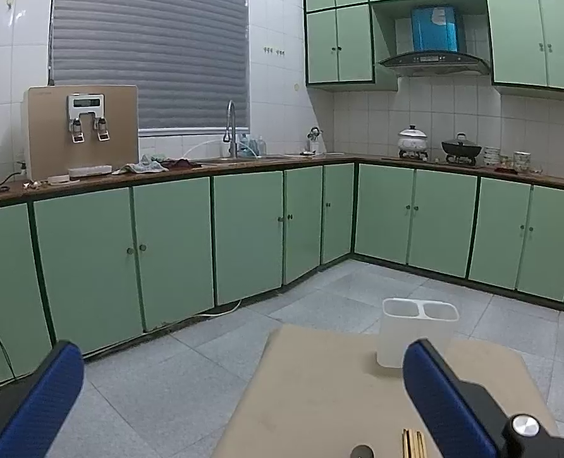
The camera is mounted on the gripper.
[request] how far apart the spot at pixel (x=449, y=250) and the spot at pixel (x=532, y=145)
[1] 224cm
[2] 328cm
[3] 105cm
[4] 154cm
[reply] 3
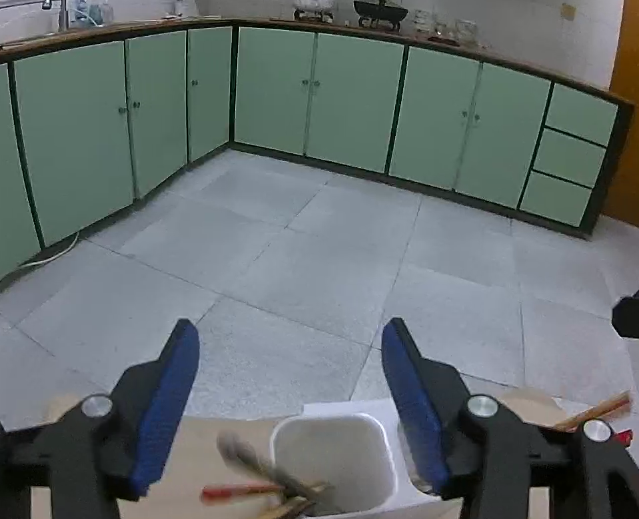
[request] how far apart the spot at pixel (x=315, y=381) and the spot at pixel (x=101, y=382)
[1] 58cm
[2] 26cm
[reply] 1
